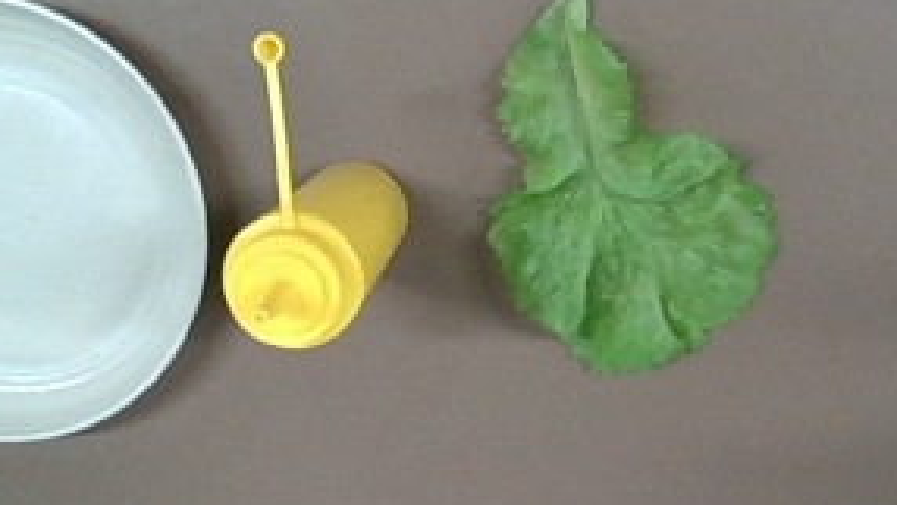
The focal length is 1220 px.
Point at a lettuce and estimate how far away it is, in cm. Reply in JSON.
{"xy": [613, 208], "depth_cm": 53.0}
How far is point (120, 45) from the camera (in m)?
0.53
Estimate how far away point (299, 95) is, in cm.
53.4
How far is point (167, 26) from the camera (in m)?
0.53
